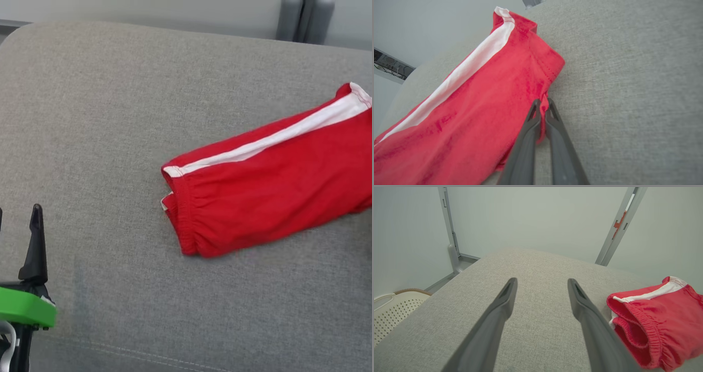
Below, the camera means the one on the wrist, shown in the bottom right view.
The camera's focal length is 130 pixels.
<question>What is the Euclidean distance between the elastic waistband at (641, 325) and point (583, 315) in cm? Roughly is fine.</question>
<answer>18 cm</answer>
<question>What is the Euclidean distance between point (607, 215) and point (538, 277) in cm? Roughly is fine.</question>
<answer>55 cm</answer>
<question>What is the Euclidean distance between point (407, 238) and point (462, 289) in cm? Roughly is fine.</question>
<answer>42 cm</answer>
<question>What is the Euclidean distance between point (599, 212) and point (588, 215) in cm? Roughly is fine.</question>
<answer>5 cm</answer>
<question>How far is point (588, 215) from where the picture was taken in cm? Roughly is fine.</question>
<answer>64 cm</answer>
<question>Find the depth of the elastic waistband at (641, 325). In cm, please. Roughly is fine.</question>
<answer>19 cm</answer>
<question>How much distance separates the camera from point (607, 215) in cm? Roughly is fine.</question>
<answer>62 cm</answer>
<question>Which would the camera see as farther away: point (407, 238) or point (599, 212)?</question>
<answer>point (599, 212)</answer>
